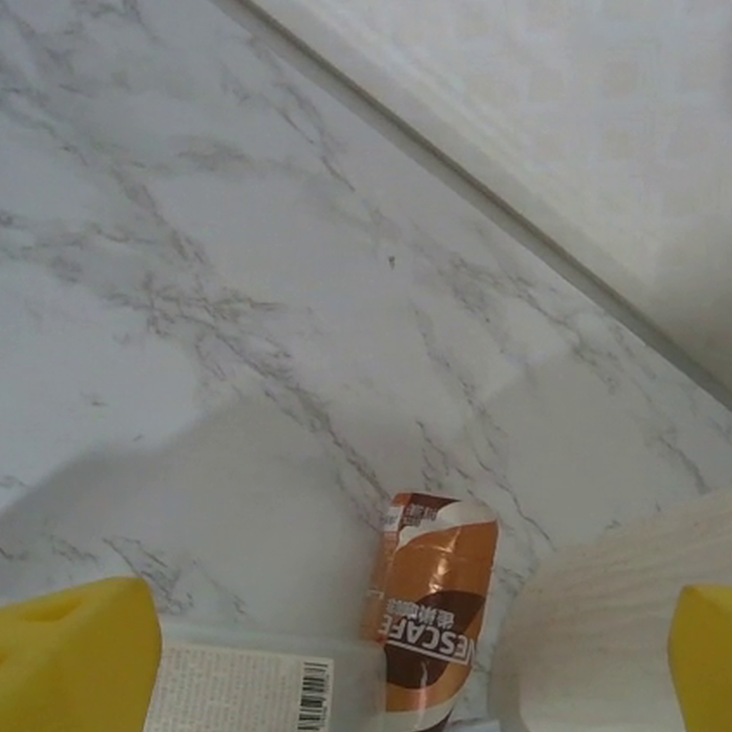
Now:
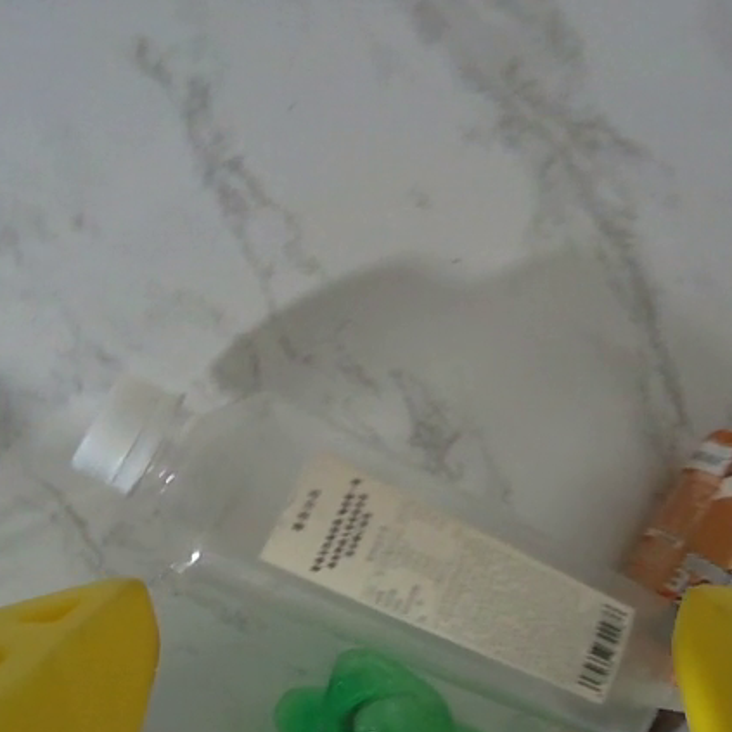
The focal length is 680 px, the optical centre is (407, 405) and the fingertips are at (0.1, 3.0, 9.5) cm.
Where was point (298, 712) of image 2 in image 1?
out of view
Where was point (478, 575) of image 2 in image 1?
[178, 676]
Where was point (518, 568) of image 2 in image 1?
[214, 659]
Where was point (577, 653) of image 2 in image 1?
[289, 710]
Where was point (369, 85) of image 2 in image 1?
[25, 331]
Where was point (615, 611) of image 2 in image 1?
[315, 666]
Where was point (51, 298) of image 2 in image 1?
out of view
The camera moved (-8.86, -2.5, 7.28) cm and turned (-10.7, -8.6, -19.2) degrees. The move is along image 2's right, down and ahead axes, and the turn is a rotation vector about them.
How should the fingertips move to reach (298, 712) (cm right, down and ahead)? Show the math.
In image 1: out of view, so can't triangulate
Depth by eye ~ 21.0 cm
Right of the camera = (x - centre x) * depth / focal length = (298 - 407) * 21.0 / 680 = -3.4 cm
Down from the camera = (y - centre y) * depth / focal length = (712 - 405) * 21.0 / 680 = 9.5 cm
From the fingertips = (right, down, depth) - fingertips = (-3.4, 9.5, 21.0) - (0.1, 3.0, 9.5) = (-3.5, 6.5, 11.5) cm
Between the fingers? no
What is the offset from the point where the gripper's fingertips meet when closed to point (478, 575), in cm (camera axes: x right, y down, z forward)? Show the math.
In image 1: (178, 676)
Lens distortion: small
Corrected for the turn = (178, 676) rotated by (10.7, 8.6, 19.2) degrees = (244, 466)
Parallax in x = 244 - 478 = -234 px
Pixels from centre = 244 - 407 = -163 px
Depth = (focal length * move right - pixels from centre * move ahead) / parallax = (680 * (-8.86) - (-163) * 7.28) / (-234) = (-6024.8 - (-1186.64)) / (-234) = -4838.16 / (-234) = 20.7 cm
Right of the camera = (x - centre x) * depth / focal length = (478 - 407) * 20.7 / 680 = 2.2 cm
Down from the camera = (y - centre y) * depth / focal length = (575 - 405) * 20.7 / 680 = 5.2 cm
From the fingertips = (right, down, depth) - fingertips = (2.2, 5.2, 20.7) - (0.1, 3.0, 9.5) = (2.1, 2.2, 11.2) cm
Between the fingers? no
